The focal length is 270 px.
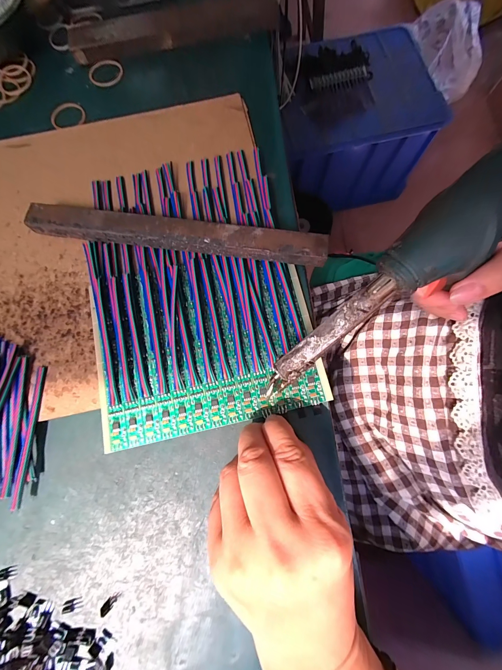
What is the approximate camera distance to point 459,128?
1100mm

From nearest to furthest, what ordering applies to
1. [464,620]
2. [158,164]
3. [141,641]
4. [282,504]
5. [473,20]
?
[282,504] < [141,641] < [158,164] < [464,620] < [473,20]

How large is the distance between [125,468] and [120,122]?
0.986 ft

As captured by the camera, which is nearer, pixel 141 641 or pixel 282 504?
pixel 282 504

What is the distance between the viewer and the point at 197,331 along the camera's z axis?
0.21m

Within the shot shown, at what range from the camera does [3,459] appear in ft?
0.62

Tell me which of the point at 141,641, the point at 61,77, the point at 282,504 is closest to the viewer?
the point at 282,504

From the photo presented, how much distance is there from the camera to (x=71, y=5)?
284 millimetres

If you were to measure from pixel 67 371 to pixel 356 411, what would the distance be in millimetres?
287

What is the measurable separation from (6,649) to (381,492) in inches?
12.29

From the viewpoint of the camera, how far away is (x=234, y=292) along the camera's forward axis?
0.21m

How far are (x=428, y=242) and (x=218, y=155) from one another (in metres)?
0.20

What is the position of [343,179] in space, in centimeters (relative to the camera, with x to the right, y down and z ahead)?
(30.5, -51.0, 88.2)

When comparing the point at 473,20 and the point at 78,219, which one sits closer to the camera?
the point at 78,219

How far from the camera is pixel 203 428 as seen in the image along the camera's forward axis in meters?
0.19

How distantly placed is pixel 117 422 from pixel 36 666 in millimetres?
148

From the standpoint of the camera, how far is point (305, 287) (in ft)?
0.71

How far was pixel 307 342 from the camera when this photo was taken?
16.0cm

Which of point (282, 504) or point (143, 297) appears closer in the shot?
point (282, 504)

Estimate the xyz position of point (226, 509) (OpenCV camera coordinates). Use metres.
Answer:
(-0.013, 0.091, 0.140)

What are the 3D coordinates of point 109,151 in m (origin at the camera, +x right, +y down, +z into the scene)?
(-0.128, -0.165, 0.243)

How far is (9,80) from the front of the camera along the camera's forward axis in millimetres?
271

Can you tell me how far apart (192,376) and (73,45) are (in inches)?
13.55
